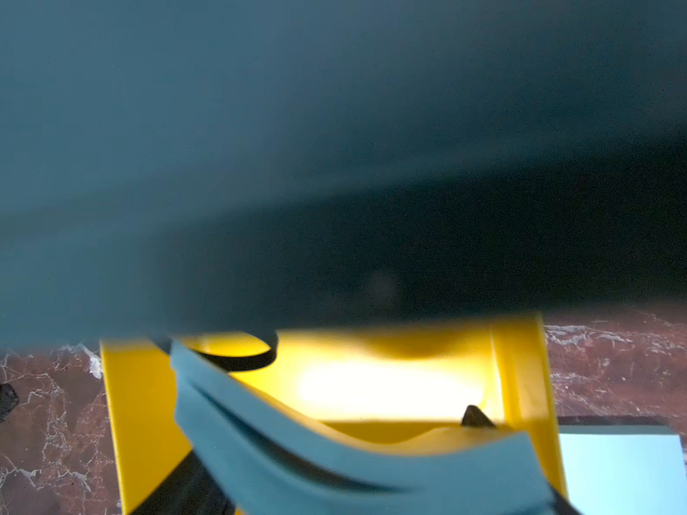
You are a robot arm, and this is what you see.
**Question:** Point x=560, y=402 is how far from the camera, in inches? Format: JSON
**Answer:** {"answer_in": 7.9}

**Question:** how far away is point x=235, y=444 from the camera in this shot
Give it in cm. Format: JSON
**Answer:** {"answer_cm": 6.1}

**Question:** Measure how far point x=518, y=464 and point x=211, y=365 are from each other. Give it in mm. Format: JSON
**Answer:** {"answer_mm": 76}

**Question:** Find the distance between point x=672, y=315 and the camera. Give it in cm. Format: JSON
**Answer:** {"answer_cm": 18.3}

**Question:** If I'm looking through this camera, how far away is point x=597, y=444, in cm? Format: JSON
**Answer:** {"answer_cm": 18.6}

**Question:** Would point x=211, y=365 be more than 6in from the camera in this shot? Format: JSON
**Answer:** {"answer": false}

